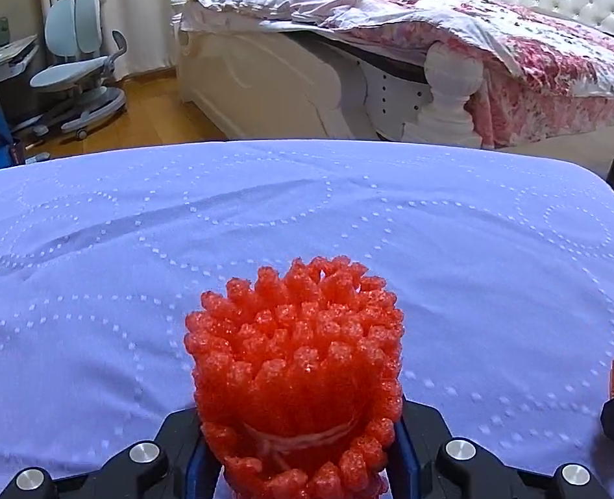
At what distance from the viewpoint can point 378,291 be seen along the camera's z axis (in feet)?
0.31

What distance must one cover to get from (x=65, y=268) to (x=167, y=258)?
68mm

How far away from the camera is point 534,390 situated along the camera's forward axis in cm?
15.1

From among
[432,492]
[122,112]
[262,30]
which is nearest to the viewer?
[432,492]

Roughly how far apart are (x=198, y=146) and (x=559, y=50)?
34.43 inches

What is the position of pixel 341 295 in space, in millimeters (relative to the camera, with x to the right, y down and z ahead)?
(8, 11, 94)

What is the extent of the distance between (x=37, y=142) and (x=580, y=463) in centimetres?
242.4

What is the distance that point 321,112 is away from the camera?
2.935ft

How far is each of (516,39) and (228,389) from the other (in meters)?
0.86

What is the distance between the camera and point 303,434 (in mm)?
73

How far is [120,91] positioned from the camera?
202.4 centimetres

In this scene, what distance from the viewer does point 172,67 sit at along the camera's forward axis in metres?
2.45

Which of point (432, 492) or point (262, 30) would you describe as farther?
point (262, 30)

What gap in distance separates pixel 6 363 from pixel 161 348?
90mm

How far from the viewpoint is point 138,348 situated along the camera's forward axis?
0.17 metres

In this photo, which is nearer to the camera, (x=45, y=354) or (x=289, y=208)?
(x=45, y=354)

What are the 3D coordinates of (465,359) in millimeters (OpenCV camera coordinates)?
(72, 49, 166)

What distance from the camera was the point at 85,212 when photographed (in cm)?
25.5

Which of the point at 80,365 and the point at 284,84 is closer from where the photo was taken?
the point at 80,365

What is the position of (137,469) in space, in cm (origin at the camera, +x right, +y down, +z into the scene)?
(-3.3, 4.3, 6.4)

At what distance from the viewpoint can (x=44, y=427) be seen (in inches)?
5.25

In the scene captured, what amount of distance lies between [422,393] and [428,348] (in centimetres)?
2.4

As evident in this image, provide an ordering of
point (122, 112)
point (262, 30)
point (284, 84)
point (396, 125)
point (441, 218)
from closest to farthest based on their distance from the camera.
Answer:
point (441, 218)
point (396, 125)
point (262, 30)
point (284, 84)
point (122, 112)
